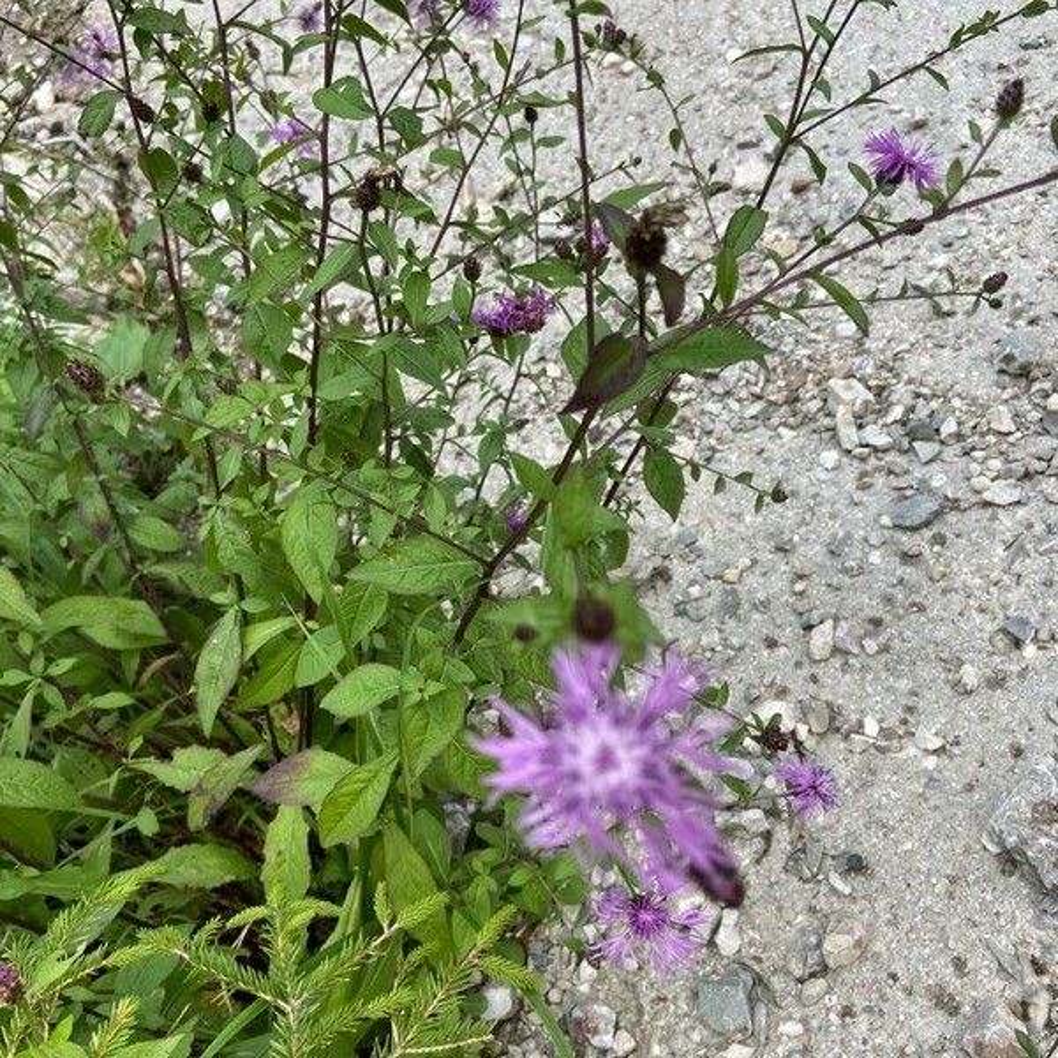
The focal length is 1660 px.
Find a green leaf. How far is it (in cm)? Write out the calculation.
Pixel: (217, 667)
Endpoints: (203, 730), (233, 607)
Size in the image = sqrt((233 - 203)^2 + (730 - 607)^2) = 127 px
True size: about 5.9 cm
Depth = focal length * true size / size in the image = 1660 * 5.9 / 127 = 77.1 cm
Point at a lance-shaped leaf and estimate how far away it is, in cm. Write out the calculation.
Pixel: (609, 372)
Endpoints: (566, 413), (640, 339)
Size in the image = sqrt((640 - 566)^2 + (413 - 339)^2) = 105 px
True size: about 3.4 cm
Depth = focal length * true size / size in the image = 1660 * 3.4 / 105 = 53.8 cm
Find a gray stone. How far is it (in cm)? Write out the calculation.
Pixel: (727, 1004)
Endpoints: (725, 974), (730, 1039)
Size in the image = sqrt((730 - 725)^2 + (1039 - 974)^2) = 65 px
True size: about 3.2 cm
Depth = focal length * true size / size in the image = 1660 * 3.2 / 65 = 81.7 cm
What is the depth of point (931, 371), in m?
1.018
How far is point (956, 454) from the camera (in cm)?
97.3
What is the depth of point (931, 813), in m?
0.843
